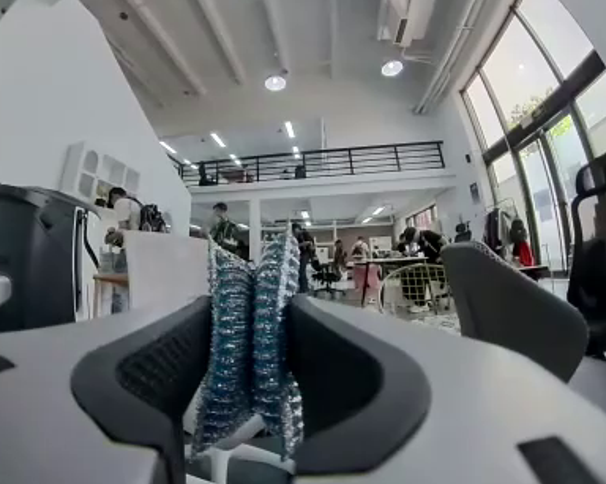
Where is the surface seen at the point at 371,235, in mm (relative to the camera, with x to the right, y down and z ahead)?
(1957, -146, 6909)

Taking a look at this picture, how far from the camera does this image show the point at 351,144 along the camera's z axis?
587.4 centimetres

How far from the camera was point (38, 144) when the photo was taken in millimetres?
1254

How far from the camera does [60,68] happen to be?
1260mm

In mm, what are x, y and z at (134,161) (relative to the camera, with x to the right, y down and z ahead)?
(-2340, -1047, 2668)

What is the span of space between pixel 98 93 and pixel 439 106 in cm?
727.3

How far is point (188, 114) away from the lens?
19.108ft

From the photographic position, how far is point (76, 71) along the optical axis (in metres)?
1.476

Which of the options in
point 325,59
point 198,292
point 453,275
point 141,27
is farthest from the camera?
point 325,59

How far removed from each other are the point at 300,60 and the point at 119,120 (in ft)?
15.977

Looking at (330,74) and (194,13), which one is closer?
(194,13)

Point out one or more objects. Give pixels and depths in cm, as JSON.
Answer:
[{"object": "scrubber", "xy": [251, 336], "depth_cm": 9.8}]

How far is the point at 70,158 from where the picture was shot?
163.3 cm

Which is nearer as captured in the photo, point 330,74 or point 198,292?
point 198,292

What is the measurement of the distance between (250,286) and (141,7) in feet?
20.614

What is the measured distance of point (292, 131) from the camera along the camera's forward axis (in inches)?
243.22

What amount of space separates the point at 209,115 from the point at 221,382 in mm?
7319

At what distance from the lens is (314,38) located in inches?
172.55
